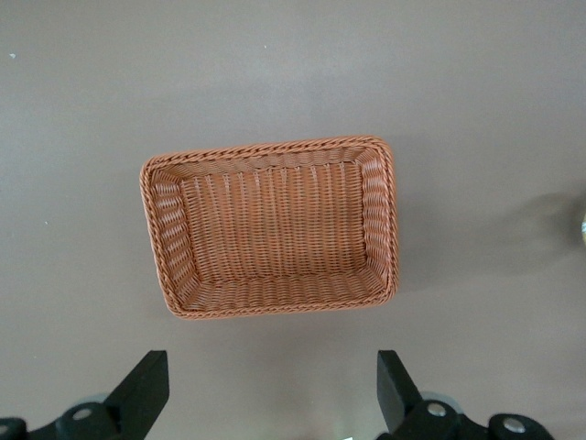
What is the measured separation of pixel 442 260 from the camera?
0.56 meters

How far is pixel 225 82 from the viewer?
0.50m

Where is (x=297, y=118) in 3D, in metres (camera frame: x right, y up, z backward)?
(0.002, 0.152, -0.512)

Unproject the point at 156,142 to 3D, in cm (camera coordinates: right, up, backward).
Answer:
(-20.6, 12.0, -52.2)

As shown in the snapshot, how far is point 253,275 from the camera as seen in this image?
56.6 centimetres

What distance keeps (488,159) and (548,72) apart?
13.8 centimetres

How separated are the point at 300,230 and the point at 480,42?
1.195 feet

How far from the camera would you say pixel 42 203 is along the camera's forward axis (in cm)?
54.4

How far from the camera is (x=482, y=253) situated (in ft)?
1.82

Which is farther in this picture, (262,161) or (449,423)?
(262,161)

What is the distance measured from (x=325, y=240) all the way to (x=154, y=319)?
31.2cm

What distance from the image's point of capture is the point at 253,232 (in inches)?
21.60

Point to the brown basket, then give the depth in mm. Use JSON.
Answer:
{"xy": [274, 225], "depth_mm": 546}

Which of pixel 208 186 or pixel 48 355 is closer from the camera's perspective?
pixel 208 186

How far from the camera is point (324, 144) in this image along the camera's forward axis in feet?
1.52

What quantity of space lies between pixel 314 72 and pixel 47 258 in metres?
0.51

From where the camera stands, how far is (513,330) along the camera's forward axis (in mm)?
582
